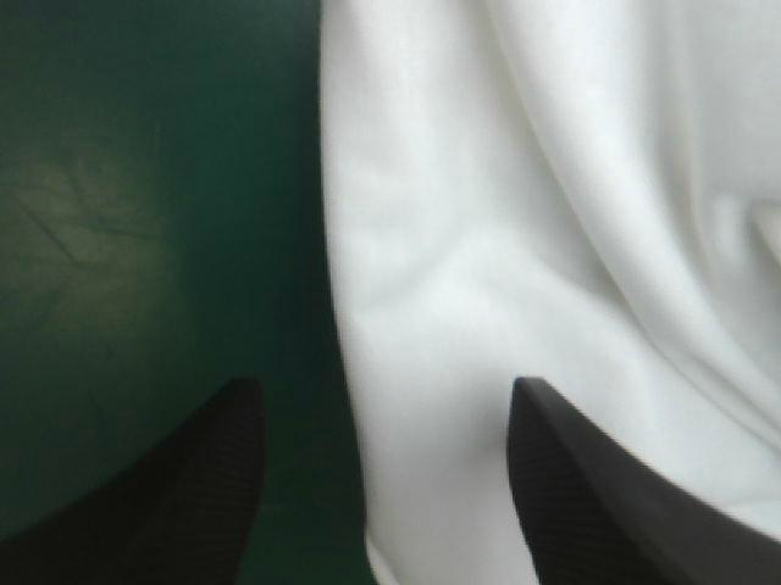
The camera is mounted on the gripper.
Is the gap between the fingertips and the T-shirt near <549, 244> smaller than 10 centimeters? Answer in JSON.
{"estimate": true}
